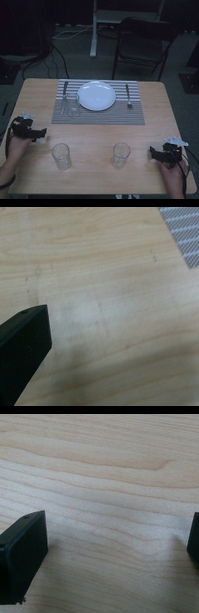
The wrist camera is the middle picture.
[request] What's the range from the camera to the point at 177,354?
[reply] around 11.0 centimetres
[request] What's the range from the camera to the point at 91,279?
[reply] around 13.7 centimetres
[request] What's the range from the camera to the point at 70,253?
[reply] around 14.8 centimetres
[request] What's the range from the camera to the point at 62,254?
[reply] around 14.8 centimetres
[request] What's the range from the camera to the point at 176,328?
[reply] around 11.6 centimetres
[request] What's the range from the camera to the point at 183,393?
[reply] around 10.2 centimetres
